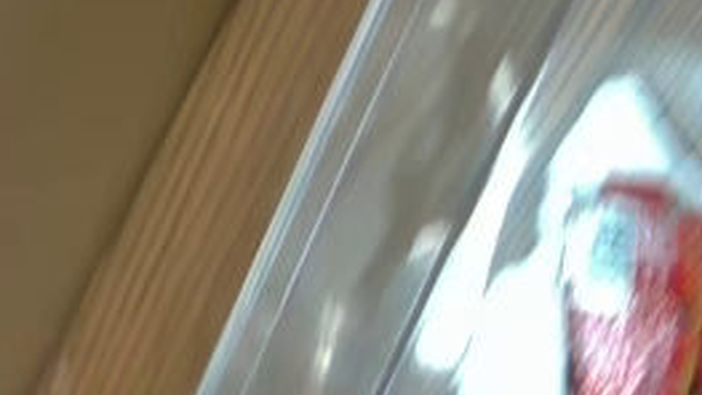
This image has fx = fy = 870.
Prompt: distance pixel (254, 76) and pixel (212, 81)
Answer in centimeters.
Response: 2.6 centimeters

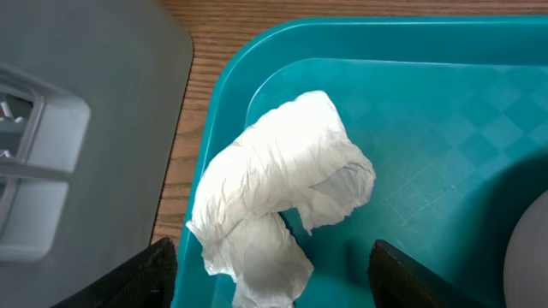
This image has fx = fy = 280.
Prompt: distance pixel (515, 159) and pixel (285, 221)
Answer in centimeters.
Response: 10.5 centimeters

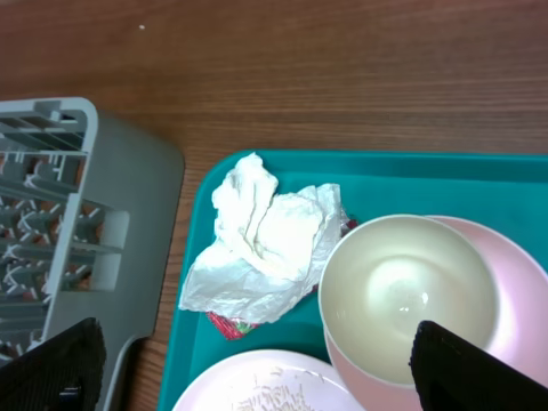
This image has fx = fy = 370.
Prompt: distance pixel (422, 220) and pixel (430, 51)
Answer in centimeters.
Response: 17.6 centimeters

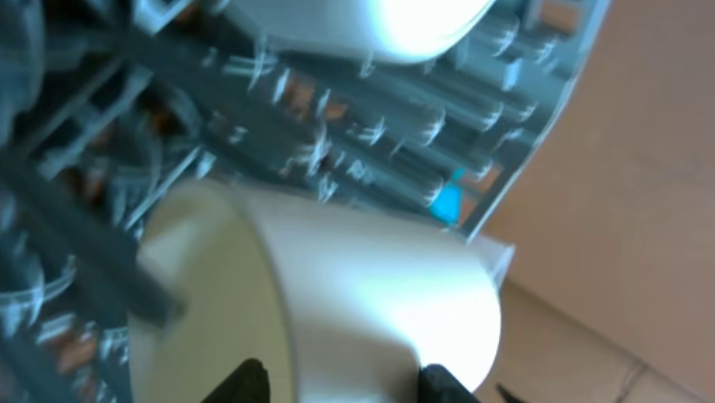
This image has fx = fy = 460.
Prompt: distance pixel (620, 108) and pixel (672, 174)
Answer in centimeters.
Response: 11.8 centimeters

